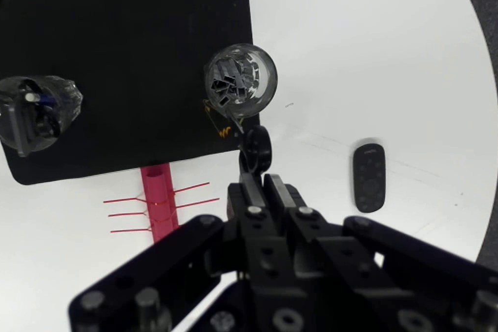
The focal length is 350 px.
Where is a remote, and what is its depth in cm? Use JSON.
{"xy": [370, 177], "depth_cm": 56.6}
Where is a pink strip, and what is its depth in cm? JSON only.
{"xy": [159, 190], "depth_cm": 51.9}
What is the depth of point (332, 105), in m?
0.527
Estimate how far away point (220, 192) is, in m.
0.558
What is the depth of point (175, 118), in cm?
51.0
